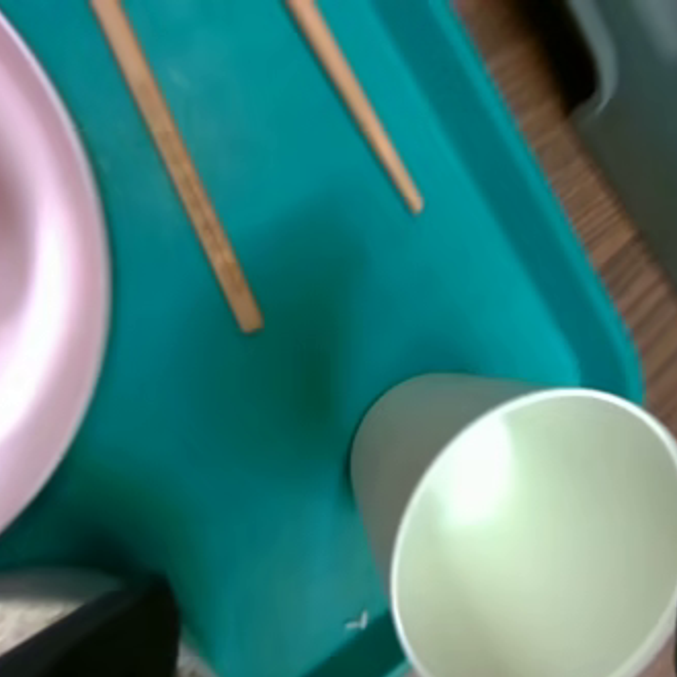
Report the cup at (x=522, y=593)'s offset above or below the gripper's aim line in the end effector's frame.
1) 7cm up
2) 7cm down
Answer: 2) 7cm down
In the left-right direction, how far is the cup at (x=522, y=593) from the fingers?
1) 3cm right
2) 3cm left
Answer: 1) 3cm right
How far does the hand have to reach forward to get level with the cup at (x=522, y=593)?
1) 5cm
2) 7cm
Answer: 2) 7cm
